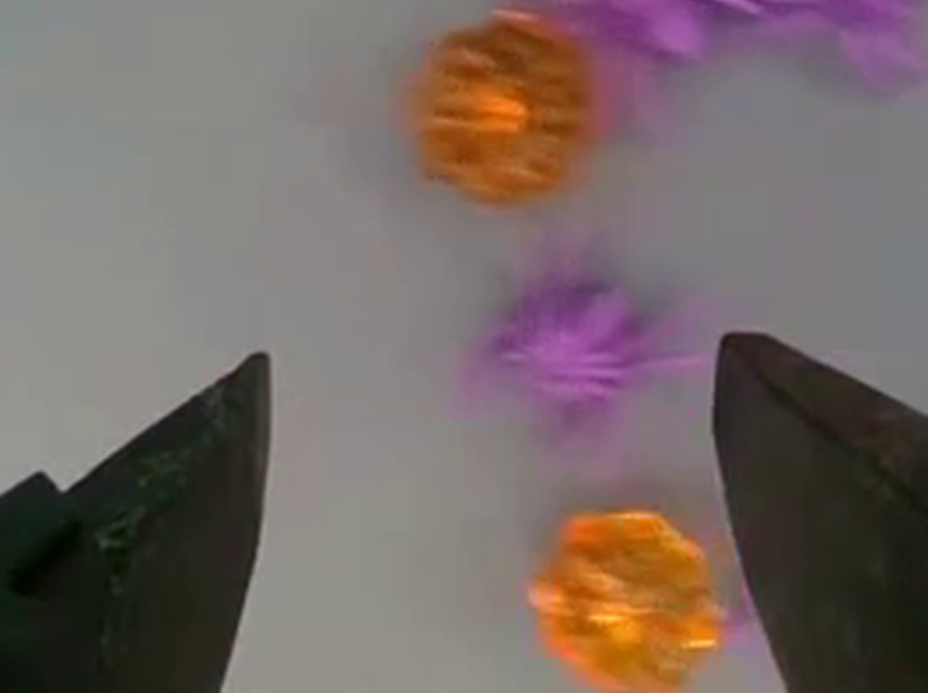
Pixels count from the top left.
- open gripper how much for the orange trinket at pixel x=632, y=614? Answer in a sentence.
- The orange trinket at pixel x=632, y=614 has a width of 1.0 inches.
